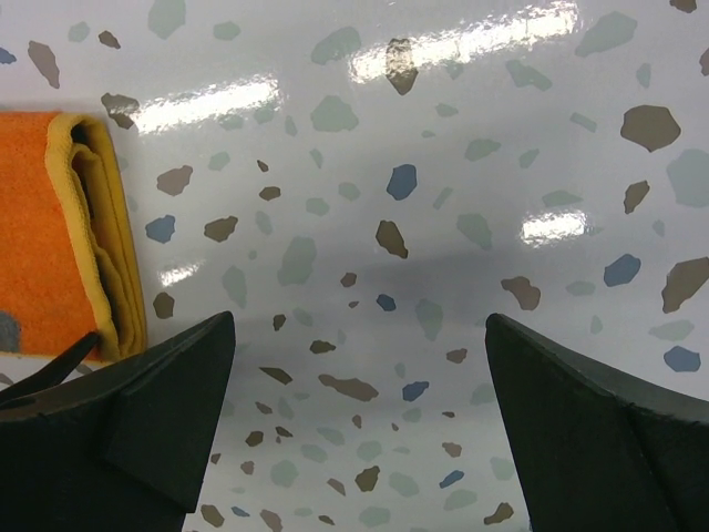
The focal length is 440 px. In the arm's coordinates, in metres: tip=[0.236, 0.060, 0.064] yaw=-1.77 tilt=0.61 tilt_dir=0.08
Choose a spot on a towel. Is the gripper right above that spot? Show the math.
Towel: at (70, 282)
Where the gripper would land: (384, 276)
Error right in the image ≈ -0.152 m
Error up in the image ≈ -0.005 m
Image right, in the arm's axes = (cos(yaw), sin(yaw)) = (cos(-1.77), sin(-1.77)) = (-0.198, -0.980)
Image up, in the arm's axes = (-sin(yaw), cos(yaw)) = (0.980, -0.198)
Move = error right × image right + error up × image up = -0.152 × (-0.198, -0.980) + (-0.005) × (0.980, -0.198) = (0.025, 0.150) m
Target = tip + move = (0.236, 0.060) + (0.025, 0.150) = (0.261, 0.210) m
Length of the move = √(0.025² + 0.150²) = 0.152 m
Lined up (within 0.02 m)? 0.152 ≥ 0.02, so no
